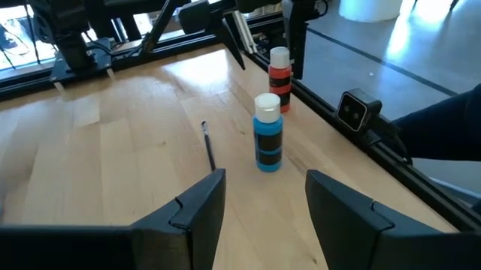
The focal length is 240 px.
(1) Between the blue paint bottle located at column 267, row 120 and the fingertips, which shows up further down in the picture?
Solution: In the picture, the fingertips appear further down.
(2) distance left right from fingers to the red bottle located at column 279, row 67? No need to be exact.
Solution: I'd say 4 centimeters right.
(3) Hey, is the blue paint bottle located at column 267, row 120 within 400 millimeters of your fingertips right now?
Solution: Yes
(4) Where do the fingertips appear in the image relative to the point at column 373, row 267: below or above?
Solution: In the image, the fingertips are above the point at column 373, row 267.
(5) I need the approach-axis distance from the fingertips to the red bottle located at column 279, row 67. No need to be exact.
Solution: It's 26 centimeters.
